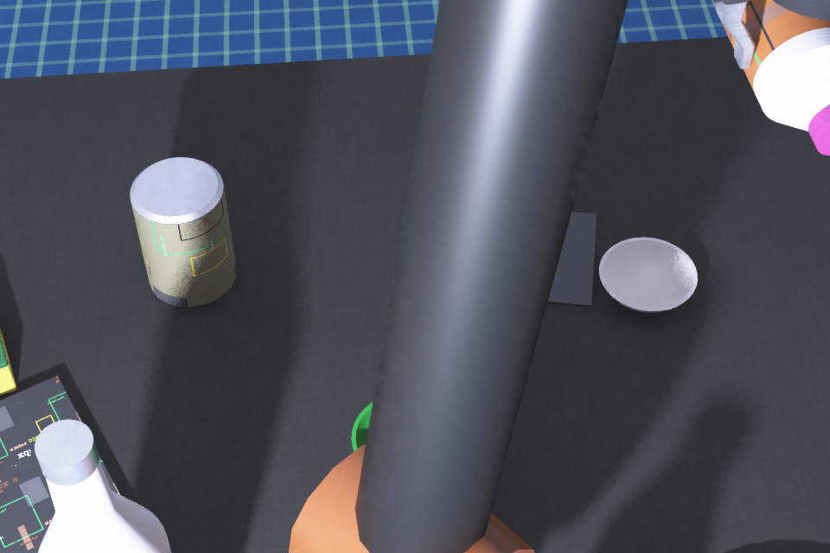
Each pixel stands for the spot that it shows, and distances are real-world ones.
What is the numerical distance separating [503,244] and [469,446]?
0.13m

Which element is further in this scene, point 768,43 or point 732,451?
point 732,451

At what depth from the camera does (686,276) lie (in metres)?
1.18

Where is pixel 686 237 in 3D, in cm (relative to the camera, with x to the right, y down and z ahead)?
(23.7, -3.4, 122.3)

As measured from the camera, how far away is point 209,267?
1.14m

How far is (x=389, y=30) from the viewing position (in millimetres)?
2546

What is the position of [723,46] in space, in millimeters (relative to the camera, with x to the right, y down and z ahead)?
(305, -228, 1390)

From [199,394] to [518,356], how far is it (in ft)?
1.63

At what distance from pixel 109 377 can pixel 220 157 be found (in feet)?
0.85

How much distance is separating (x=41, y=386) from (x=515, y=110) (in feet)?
2.12

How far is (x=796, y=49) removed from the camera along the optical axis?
0.78 meters

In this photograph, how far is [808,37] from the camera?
783 mm

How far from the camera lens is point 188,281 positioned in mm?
1144

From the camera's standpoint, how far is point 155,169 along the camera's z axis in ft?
3.69

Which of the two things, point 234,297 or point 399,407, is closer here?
point 399,407

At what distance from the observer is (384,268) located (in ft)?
3.94

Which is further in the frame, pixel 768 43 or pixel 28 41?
pixel 28 41
